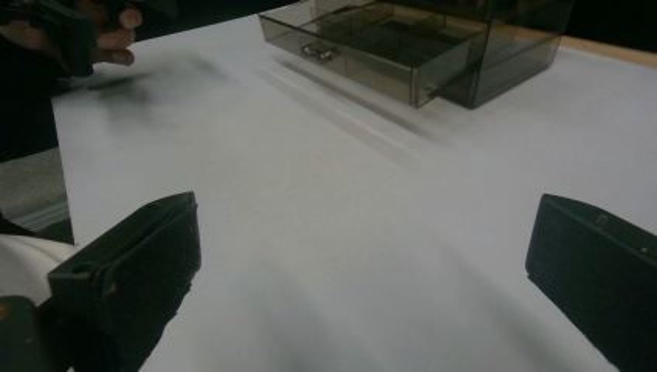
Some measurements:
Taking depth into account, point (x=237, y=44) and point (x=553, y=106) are 0.396 m apart.
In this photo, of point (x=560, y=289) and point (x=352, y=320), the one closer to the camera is point (x=560, y=289).
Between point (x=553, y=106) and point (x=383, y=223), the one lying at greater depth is point (x=553, y=106).
